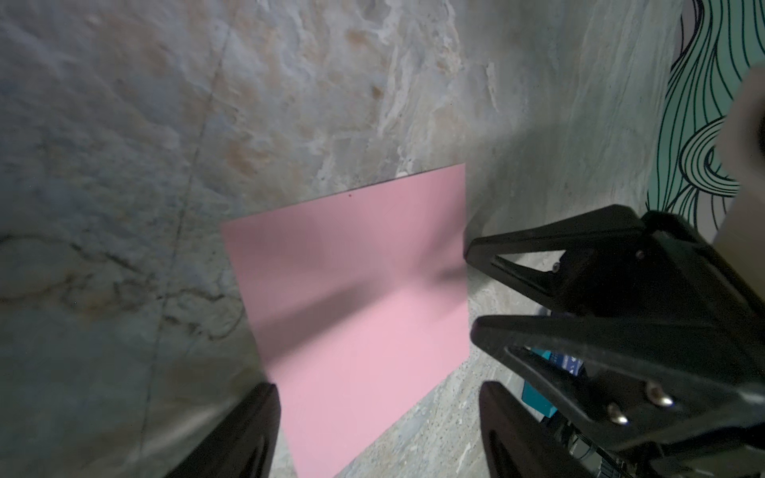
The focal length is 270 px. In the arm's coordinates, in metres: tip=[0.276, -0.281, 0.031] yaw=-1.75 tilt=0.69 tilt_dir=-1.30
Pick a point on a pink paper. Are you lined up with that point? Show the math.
Pink paper: pixel (356, 297)
Spot straight below the gripper: (341, 357)
Error right in the picture ≈ 0.008 m
Error up in the picture ≈ 0.024 m
Picture right, in the arm's axes = (cos(yaw), sin(yaw)) = (cos(-1.75), sin(-1.75)) = (-0.178, -0.984)
Picture up, in the arm's axes = (-sin(yaw), cos(yaw)) = (0.984, -0.178)
Move = error right * picture right + error up * picture up = 0.008 * (-0.178, -0.984) + 0.024 * (0.984, -0.178) = (0.022, -0.012) m
Goal = tip + move = (0.276, -0.281) + (0.022, -0.012) = (0.298, -0.293) m
Distance to move = sqrt(0.022^2 + (-0.012)^2) = 0.025 m
Lined up (within 0.02 m)? 0.025 >= 0.02, so no
